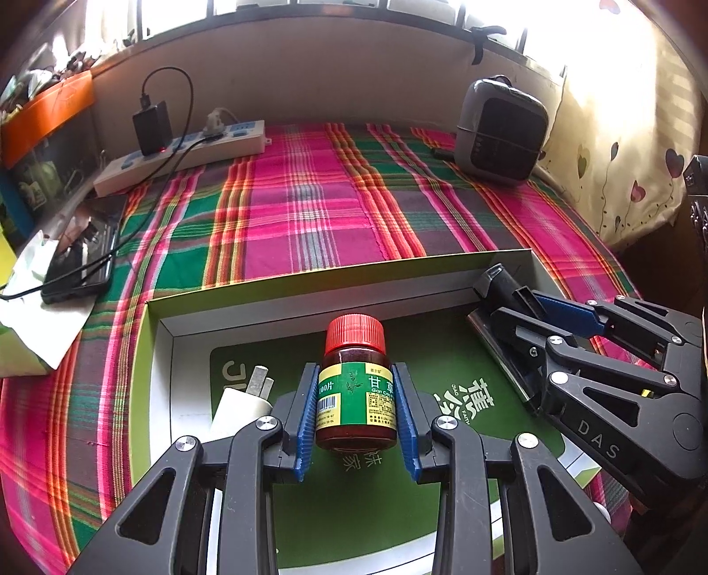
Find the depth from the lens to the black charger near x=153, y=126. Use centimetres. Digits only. 21.7
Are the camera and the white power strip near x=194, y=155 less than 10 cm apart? No
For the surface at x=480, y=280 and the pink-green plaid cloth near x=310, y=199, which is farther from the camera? pink-green plaid cloth near x=310, y=199
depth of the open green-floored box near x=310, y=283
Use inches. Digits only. 5.2
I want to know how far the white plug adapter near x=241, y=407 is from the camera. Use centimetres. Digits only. 8.8
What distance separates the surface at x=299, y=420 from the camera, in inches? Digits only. 3.2
